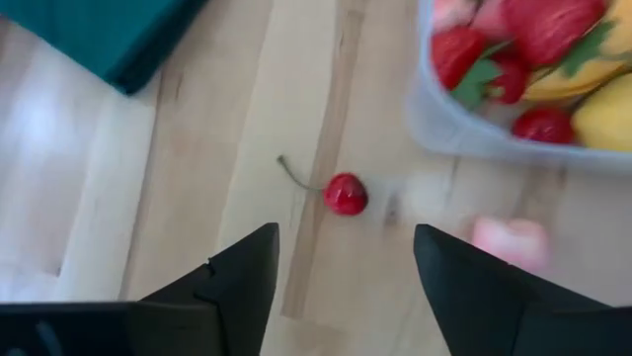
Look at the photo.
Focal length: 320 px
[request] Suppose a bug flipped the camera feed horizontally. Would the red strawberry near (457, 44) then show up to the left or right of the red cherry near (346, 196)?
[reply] left
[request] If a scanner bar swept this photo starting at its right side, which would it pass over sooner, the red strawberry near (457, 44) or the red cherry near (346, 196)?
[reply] the red strawberry
